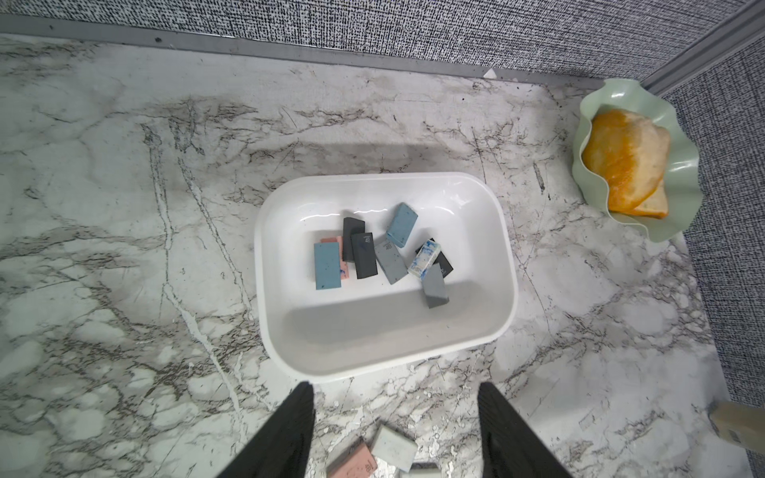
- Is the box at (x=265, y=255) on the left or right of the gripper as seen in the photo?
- Left, no doubt.
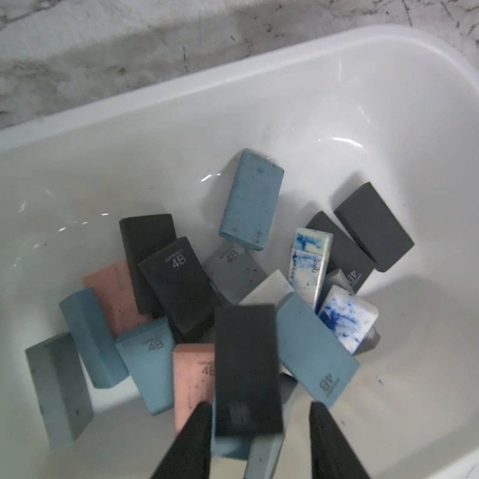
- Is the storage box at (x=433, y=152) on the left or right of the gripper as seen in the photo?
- Right, no doubt.
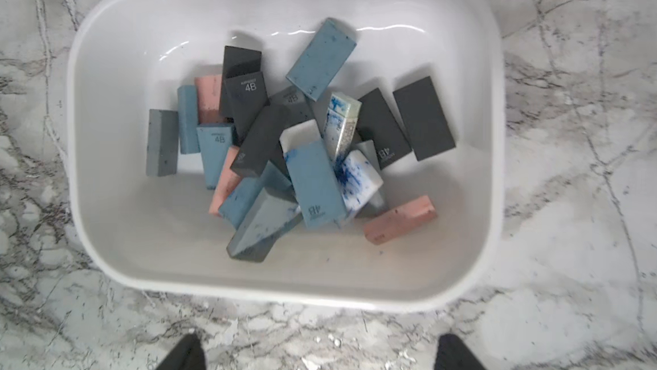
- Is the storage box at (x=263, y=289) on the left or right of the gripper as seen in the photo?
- Left, no doubt.
